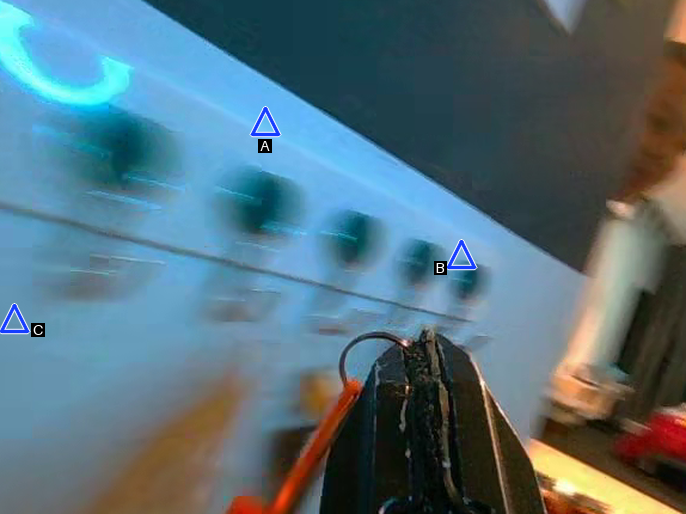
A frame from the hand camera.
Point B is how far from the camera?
0.228 m
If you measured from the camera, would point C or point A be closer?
Point C
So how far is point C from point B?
0.179 m
